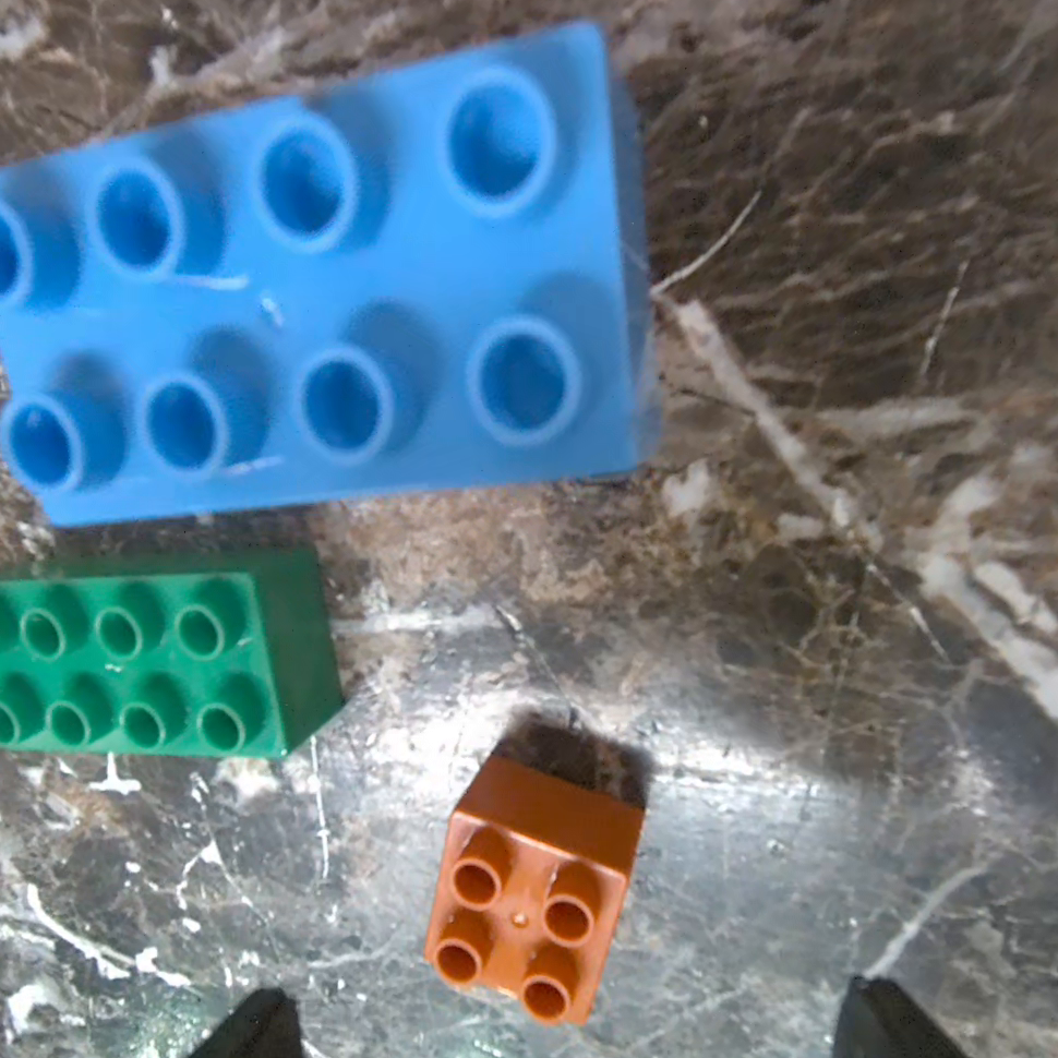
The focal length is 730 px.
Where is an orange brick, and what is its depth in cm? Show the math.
Location: (534, 901)
Edges: (443, 862), (620, 916)
Span in pixels = sqrt((620 - 443)^2 + (916 - 862)^2) = 185 px
Physical span ≈ 3.1 cm
Distance from the camera = focal length * physical span / span in pixels = 730 * 3.1 / 185 = 12.2 cm
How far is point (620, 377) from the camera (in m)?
0.06
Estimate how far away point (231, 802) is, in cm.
16.1
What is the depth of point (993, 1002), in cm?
13.3
